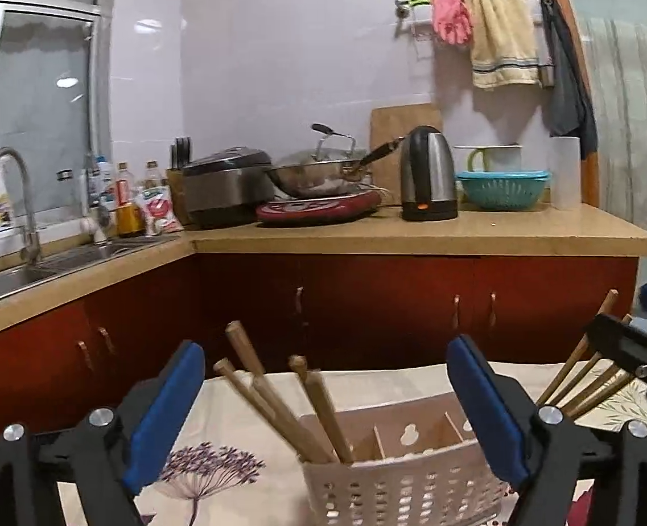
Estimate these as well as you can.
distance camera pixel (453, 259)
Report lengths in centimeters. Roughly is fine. About 65 centimeters.
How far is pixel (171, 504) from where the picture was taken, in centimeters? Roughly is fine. Estimated at 30 centimeters.
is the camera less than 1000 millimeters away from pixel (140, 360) yes
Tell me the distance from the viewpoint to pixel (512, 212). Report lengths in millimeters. It's about 857 millimeters away.
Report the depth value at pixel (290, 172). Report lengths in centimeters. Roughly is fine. About 96 centimeters from the camera.
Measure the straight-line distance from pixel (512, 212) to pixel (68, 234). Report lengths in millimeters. approx 1464 millimeters
